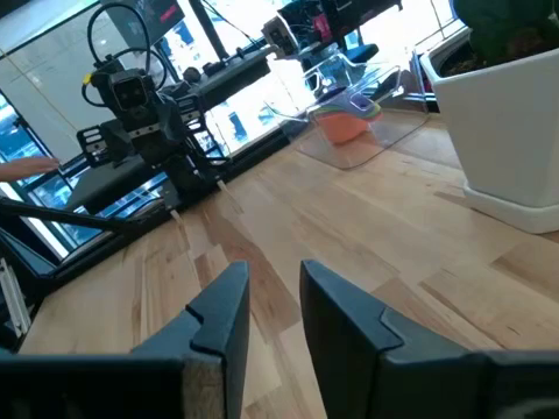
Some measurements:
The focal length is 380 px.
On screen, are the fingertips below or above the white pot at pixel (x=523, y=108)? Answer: below
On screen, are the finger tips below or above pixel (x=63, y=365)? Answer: above
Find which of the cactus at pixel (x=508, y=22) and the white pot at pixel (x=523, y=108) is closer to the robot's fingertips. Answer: white pot
